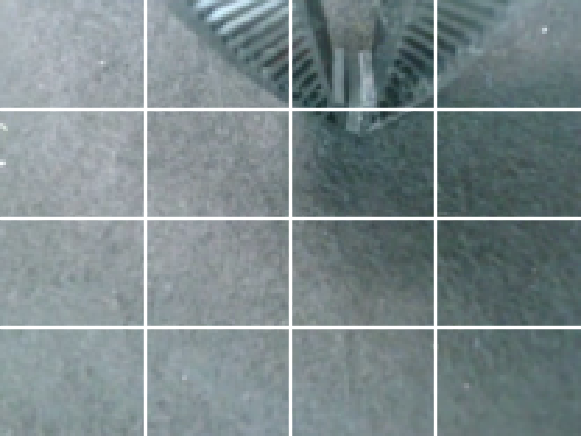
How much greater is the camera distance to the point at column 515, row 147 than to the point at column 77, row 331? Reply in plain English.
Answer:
Something like 25 mm.
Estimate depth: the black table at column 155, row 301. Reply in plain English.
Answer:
Around 108 mm.
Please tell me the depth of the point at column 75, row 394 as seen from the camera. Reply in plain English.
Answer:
It's roughly 104 mm from the lens.
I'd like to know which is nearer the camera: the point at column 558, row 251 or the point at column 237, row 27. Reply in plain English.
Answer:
The point at column 237, row 27, I think.
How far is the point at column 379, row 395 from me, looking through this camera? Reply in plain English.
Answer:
Roughly 117 mm from the viewpoint.
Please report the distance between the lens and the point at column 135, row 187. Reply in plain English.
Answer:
Roughly 116 mm from the viewpoint.
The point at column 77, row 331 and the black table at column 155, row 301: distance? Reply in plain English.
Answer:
Around 16 mm, point to point.
